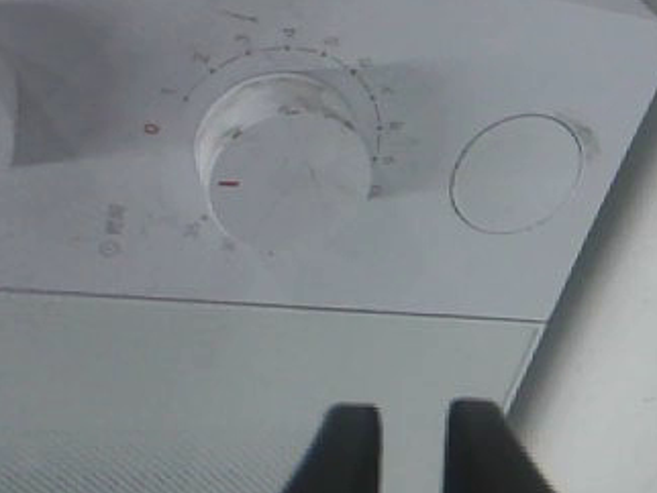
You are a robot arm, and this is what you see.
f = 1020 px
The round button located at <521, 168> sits ten inches from the camera.
